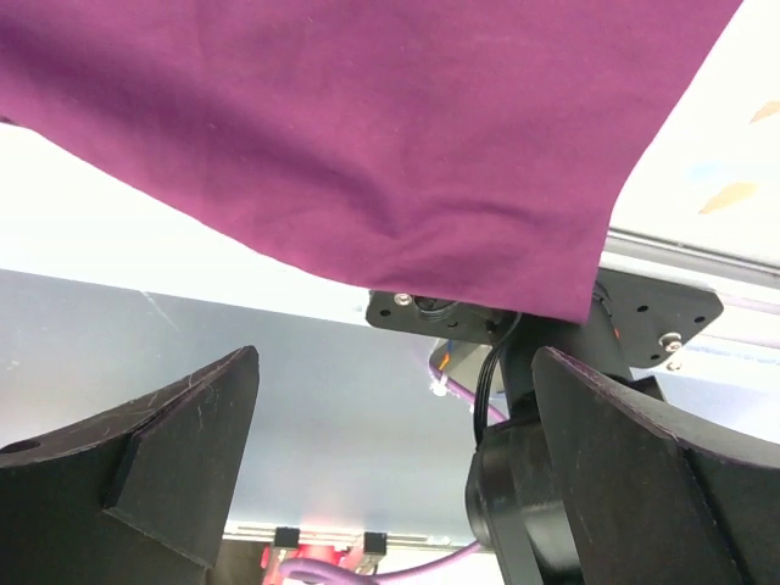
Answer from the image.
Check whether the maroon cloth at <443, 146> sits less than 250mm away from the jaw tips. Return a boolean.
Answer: true
